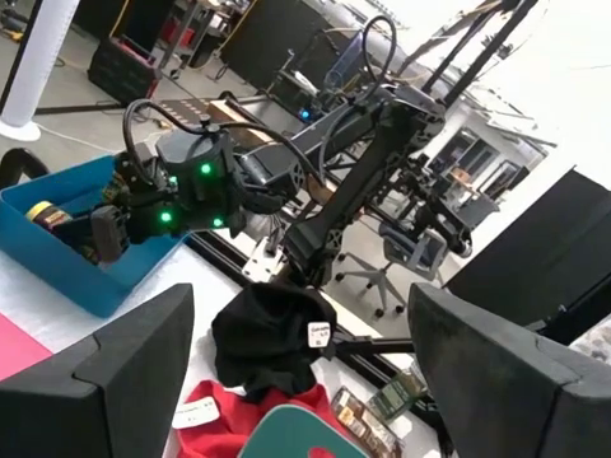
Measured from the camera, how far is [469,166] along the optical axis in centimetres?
452.5

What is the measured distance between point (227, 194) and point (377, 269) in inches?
135.13

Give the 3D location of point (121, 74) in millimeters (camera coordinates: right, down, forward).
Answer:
(-1535, -1291, 3304)

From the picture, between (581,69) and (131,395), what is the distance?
16.836 feet

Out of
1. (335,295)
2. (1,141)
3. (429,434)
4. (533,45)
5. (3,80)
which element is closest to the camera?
(429,434)

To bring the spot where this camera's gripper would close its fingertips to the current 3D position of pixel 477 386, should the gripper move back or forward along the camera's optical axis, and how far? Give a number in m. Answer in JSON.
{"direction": "back", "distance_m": 0.030}

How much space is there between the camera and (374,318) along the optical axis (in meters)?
3.33

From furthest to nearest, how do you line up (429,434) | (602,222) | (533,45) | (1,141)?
1. (533,45)
2. (602,222)
3. (1,141)
4. (429,434)

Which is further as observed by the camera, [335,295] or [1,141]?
[335,295]

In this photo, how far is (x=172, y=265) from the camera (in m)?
0.64

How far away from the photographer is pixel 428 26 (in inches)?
147.14

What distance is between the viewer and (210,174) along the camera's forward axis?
432 mm

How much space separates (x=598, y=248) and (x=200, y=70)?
14.755 feet

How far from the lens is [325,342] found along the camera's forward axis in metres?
0.63

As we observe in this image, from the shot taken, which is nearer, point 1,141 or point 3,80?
point 1,141

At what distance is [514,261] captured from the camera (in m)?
4.03

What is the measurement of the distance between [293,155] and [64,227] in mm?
284

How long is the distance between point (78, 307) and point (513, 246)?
14.013 ft

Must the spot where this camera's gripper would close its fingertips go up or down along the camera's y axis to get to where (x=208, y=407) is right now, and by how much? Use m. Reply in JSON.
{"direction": "down", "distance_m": 0.177}

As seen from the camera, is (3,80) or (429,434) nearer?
(429,434)

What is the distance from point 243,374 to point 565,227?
4.08 metres

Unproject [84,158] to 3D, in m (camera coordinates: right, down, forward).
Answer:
(-1.325, -0.424, 2.354)

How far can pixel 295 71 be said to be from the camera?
3.25m

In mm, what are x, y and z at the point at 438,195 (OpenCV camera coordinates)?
(583, -149, 1888)

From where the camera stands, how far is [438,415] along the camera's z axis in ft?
2.44

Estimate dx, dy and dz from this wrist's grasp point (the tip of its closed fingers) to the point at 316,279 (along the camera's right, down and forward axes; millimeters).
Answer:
(16, 62, 566)

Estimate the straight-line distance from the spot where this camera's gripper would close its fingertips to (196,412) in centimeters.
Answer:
38.8
